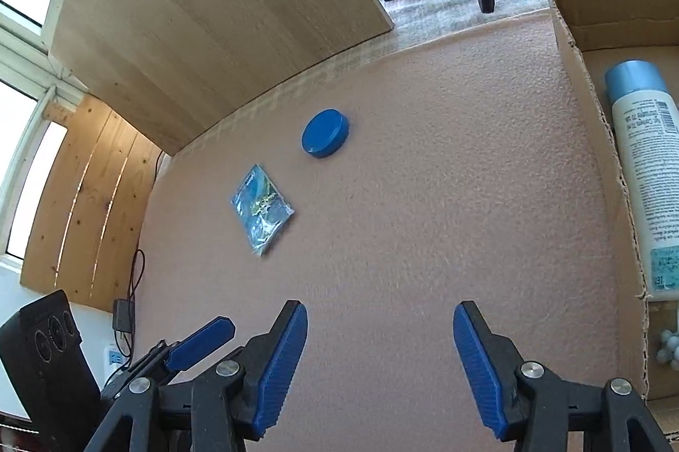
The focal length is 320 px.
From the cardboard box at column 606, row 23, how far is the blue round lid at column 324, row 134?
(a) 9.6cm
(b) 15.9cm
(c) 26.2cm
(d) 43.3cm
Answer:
(c) 26.2cm
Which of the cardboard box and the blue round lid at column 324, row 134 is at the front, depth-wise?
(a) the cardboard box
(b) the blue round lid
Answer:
(a) the cardboard box
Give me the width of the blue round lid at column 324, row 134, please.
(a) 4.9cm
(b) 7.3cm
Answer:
(a) 4.9cm
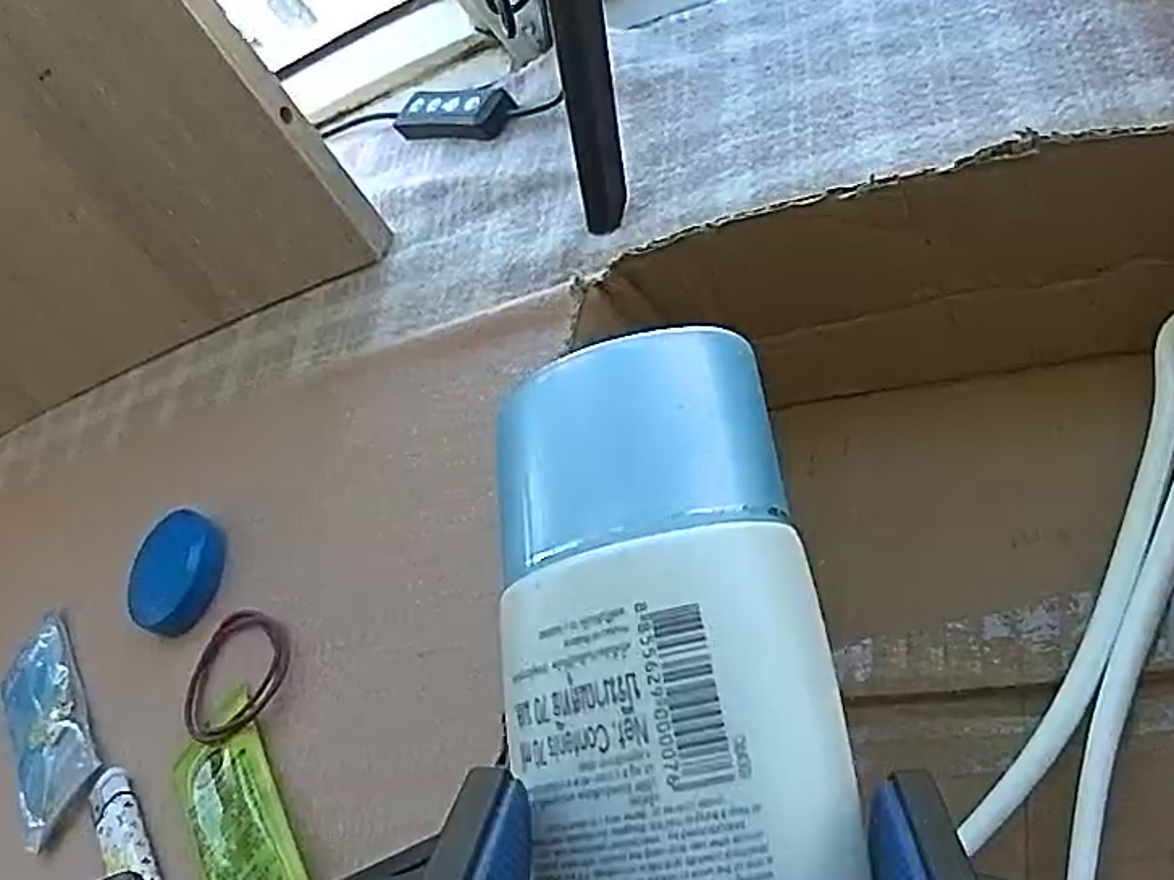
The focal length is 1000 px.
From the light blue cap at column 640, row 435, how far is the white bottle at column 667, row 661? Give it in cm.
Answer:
2.9cm
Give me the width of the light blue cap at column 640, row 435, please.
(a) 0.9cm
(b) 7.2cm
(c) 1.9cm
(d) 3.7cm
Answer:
(d) 3.7cm
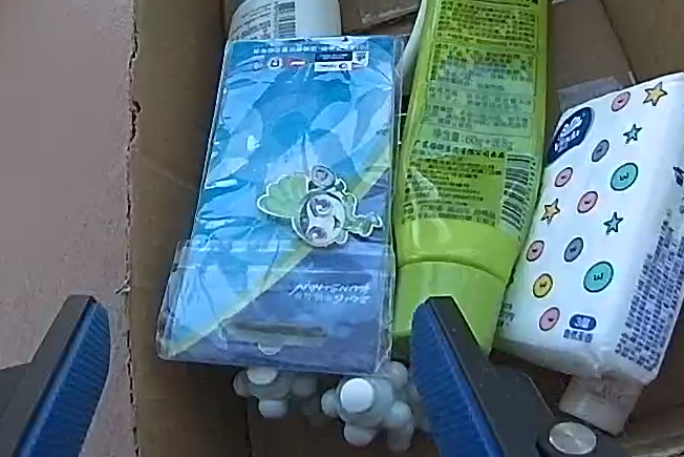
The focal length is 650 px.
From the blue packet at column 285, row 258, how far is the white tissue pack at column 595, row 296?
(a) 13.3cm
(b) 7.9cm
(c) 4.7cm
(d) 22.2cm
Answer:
(b) 7.9cm
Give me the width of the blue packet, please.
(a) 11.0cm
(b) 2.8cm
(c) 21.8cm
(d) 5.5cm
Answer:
(d) 5.5cm
